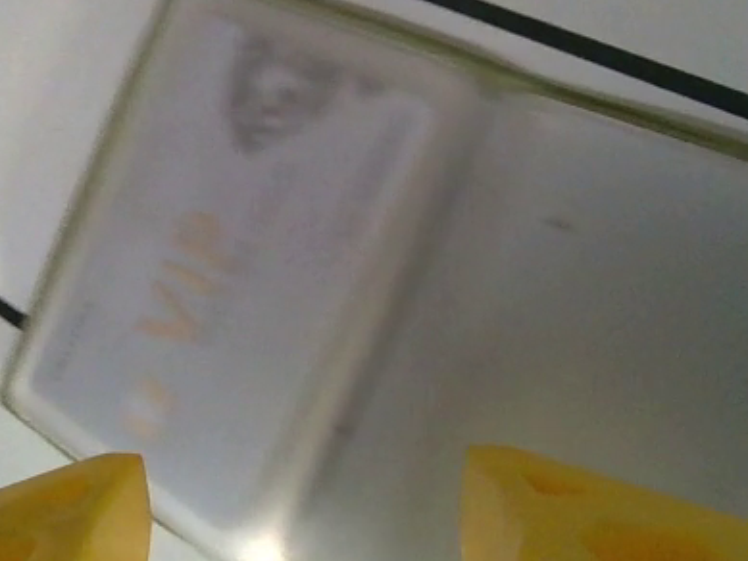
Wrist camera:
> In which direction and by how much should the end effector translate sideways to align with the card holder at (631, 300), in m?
0.053 m right.
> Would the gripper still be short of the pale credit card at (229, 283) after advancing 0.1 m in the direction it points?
Nope.
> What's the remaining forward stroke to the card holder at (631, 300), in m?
0.033 m.
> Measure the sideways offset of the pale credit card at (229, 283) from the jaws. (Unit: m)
0.012 m left.
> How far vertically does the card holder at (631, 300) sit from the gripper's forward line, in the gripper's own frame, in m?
0.006 m up.
